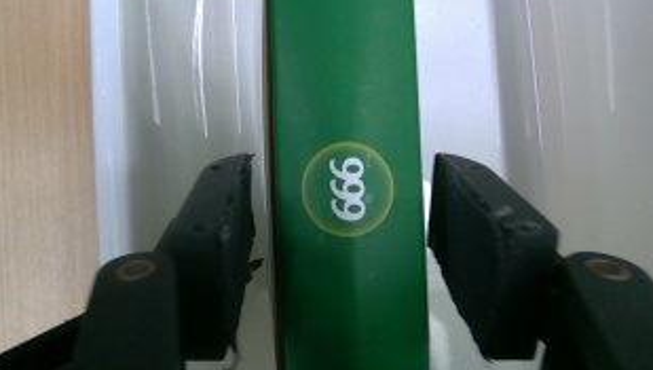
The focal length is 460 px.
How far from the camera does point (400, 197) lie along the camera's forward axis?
0.284 feet

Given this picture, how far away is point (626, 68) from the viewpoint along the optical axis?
23.5 cm

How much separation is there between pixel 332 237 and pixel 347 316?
15 mm

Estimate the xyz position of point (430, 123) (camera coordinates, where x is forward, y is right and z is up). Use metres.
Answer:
(0.227, 0.051, 0.030)

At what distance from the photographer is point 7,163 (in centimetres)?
21.8

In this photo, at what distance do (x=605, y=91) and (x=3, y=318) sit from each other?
317 mm

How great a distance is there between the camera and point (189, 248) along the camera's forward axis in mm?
72

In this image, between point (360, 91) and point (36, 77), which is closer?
point (360, 91)

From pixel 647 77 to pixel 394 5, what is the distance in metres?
0.214

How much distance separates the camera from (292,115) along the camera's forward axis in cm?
8.6

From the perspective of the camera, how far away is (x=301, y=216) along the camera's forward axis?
8.7cm

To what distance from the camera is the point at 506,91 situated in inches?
9.05

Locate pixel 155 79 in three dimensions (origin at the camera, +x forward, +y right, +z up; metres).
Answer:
(0.217, -0.083, 0.051)

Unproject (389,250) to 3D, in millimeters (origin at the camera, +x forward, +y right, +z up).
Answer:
(87, 12, -12)

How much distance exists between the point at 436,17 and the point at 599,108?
0.093 metres

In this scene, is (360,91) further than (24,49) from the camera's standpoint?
No

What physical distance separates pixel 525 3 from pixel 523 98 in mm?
49

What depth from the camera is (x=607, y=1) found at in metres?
0.234

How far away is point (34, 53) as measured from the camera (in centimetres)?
22.0

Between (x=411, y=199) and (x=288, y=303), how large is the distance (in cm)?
3.1

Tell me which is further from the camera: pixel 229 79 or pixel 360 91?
pixel 229 79
